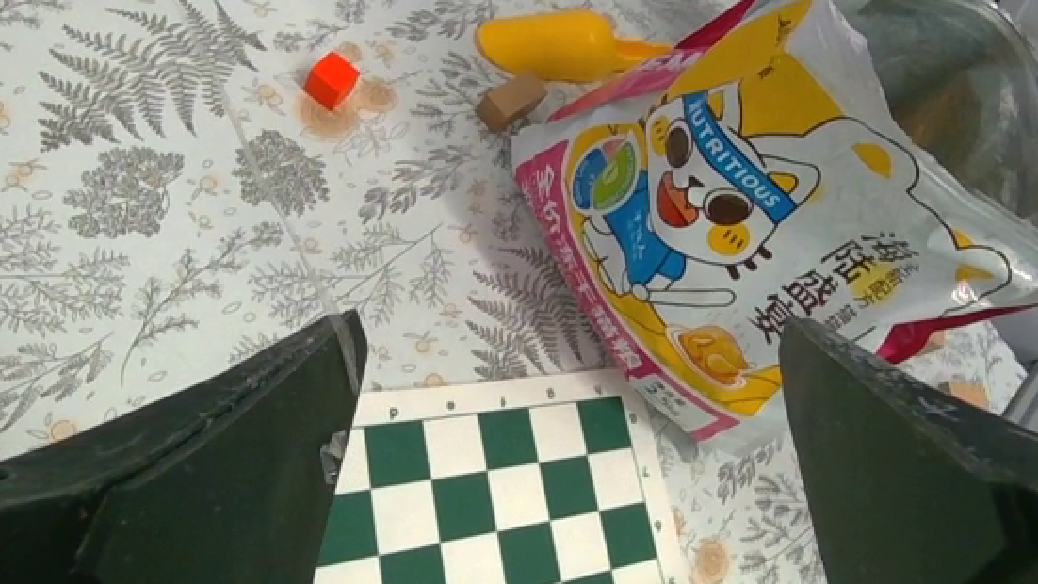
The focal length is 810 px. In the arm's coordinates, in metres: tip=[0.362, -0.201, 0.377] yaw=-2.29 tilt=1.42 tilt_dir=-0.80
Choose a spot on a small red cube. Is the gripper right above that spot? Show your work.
Small red cube: pixel (328, 81)
Where the gripper would land: (259, 571)
Error right in the image ≈ -0.017 m, ignoring height (the point only appears right of the landing spot because of the viewpoint)
Error up in the image ≈ 0.304 m
Image right, in the arm's axes = (cos(yaw), sin(yaw)) = (cos(-2.29), sin(-2.29)) = (-0.659, -0.752)
Image up, in the arm's axes = (-sin(yaw), cos(yaw)) = (0.752, -0.659)
Move = error right · image right + error up · image up = -0.017 · (-0.659, -0.752) + 0.304 · (0.752, -0.659) = (0.240, -0.188) m
New position = tip + move = (0.362, -0.201) + (0.240, -0.188) = (0.602, -0.389) m
Length of the move = √(0.240² + (-0.188)²) = 0.305 m
Lined up (within 0.02 m)? 0.305 ≥ 0.02, so no
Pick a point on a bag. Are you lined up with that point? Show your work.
Bag: pixel (745, 208)
Where the gripper would land: (259, 571)
Error right in the image ≈ 0.188 m
Error up in the image ≈ 0.170 m
Image right, in the arm's axes = (cos(yaw), sin(yaw)) = (cos(-2.29), sin(-2.29)) = (-0.659, -0.752)
Image up, in the arm's axes = (-sin(yaw), cos(yaw)) = (0.752, -0.659)
Move = error right · image right + error up · image up = 0.188 · (-0.659, -0.752) + 0.170 · (0.752, -0.659) = (0.004, -0.253) m
New position = tip + move = (0.362, -0.201) + (0.004, -0.253) = (0.366, -0.454) m
Length of the move = √(0.004² + (-0.253)²) = 0.253 m
Lined up (within 0.02 m)? 0.253 ≥ 0.02, so no
